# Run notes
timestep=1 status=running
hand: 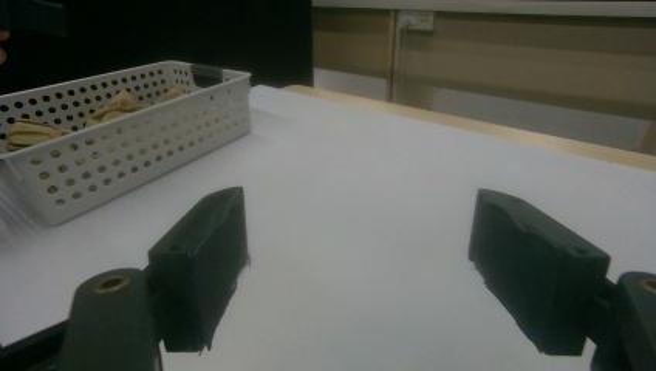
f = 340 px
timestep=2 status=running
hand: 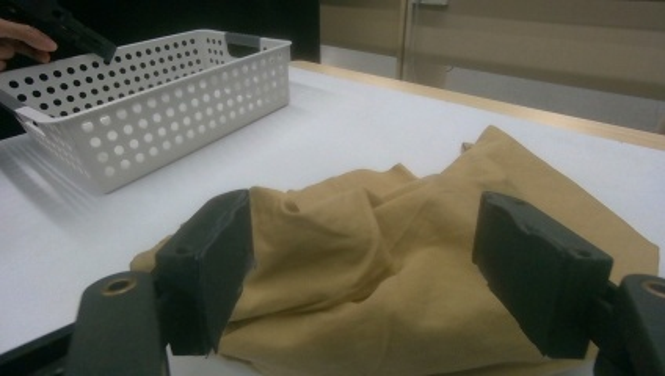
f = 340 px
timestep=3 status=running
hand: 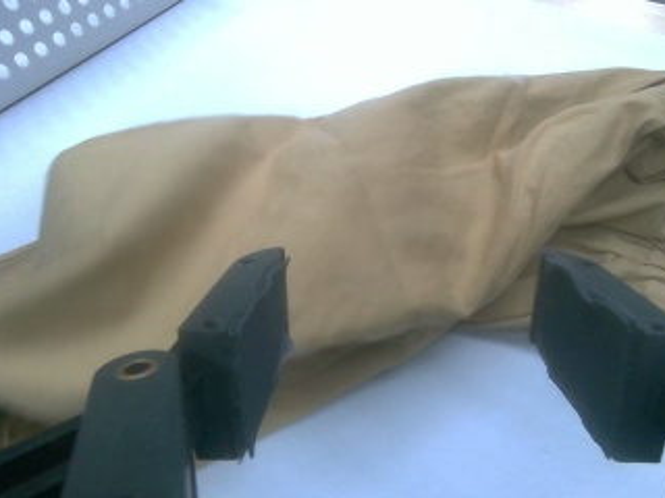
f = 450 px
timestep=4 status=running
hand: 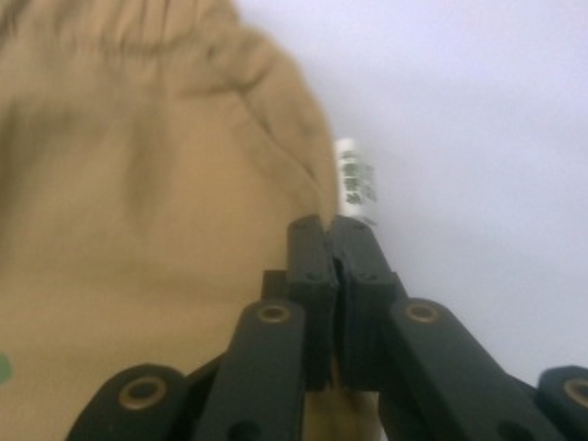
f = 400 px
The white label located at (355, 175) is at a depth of 136 mm.
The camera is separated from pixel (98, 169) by 152 mm.
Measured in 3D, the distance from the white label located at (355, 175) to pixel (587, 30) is 140 mm.
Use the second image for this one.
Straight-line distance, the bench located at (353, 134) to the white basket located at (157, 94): 214 mm.
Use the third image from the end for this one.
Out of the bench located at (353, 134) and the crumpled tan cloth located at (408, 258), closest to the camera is the crumpled tan cloth.
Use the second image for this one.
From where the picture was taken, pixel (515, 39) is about 1498 mm away.
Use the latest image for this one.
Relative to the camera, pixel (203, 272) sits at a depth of 131 mm.
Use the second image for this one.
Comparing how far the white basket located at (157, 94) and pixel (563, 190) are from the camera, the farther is the white basket located at (157, 94).
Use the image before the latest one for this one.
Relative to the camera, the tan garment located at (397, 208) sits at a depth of 203 mm.
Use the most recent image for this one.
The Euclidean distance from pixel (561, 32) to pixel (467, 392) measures 195 mm.
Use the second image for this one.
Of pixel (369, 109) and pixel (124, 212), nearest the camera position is pixel (124, 212).
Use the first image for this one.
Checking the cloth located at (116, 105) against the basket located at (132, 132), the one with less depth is the basket.
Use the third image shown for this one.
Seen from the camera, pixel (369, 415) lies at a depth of 183 mm.
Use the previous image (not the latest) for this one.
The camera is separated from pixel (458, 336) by 198 mm.
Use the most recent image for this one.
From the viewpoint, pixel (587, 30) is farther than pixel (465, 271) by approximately 36 mm.
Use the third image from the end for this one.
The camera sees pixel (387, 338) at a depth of 143 mm.
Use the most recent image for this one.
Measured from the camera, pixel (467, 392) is 52 mm away.
